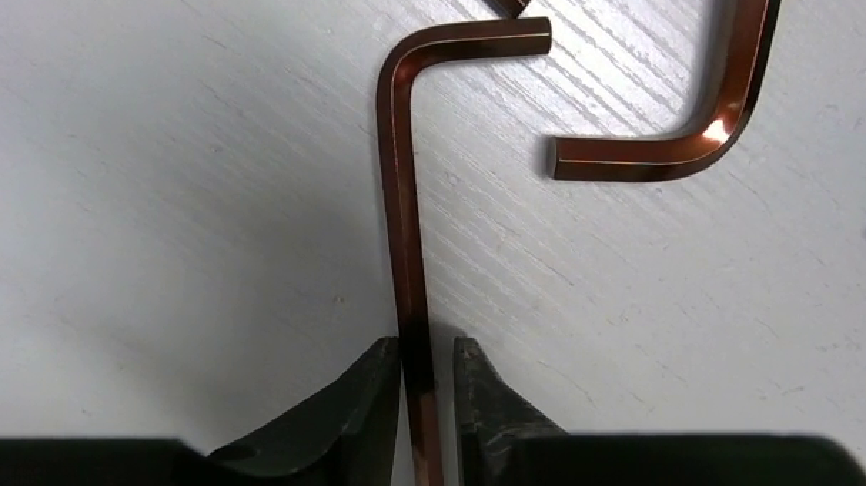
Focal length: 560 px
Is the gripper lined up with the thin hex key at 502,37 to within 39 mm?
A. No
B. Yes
A.
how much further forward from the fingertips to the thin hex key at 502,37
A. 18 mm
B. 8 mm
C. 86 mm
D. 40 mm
D.
